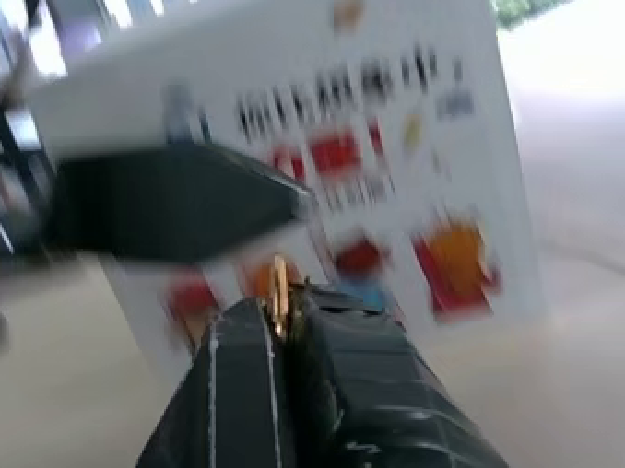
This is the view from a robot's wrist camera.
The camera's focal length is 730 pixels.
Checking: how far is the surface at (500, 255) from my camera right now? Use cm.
About 26.3 cm.
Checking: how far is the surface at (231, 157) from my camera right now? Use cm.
About 14.5 cm.
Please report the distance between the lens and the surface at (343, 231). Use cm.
About 26.5 cm.
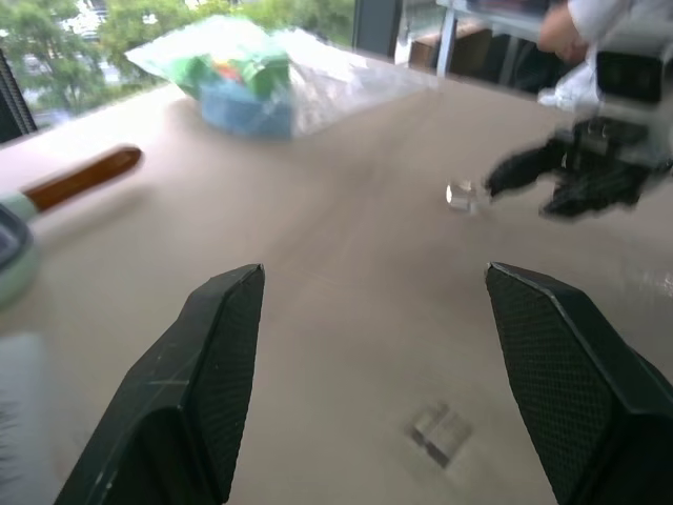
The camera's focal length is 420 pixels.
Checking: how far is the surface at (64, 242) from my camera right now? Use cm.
About 34.6 cm.
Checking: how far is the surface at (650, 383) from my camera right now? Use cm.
About 5.8 cm.
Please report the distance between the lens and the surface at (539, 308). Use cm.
About 7.6 cm.
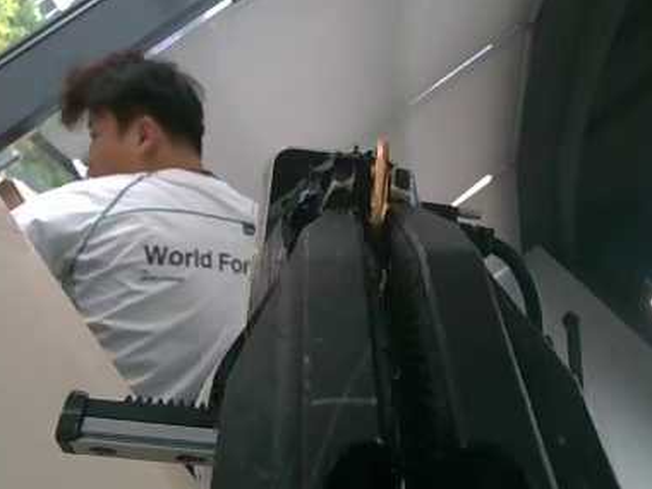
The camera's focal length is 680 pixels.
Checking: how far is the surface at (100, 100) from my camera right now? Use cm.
About 104.1 cm.
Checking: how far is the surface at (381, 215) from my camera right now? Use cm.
About 9.3 cm.
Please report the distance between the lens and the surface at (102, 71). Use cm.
About 106.1 cm.
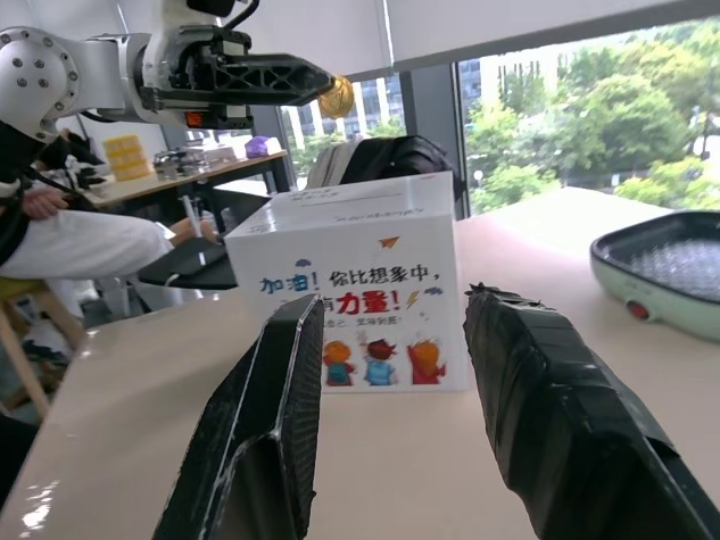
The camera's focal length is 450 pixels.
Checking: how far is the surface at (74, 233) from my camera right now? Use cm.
About 93.1 cm.
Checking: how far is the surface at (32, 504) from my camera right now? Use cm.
About 32.7 cm.
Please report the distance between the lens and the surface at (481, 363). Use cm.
About 8.9 cm.
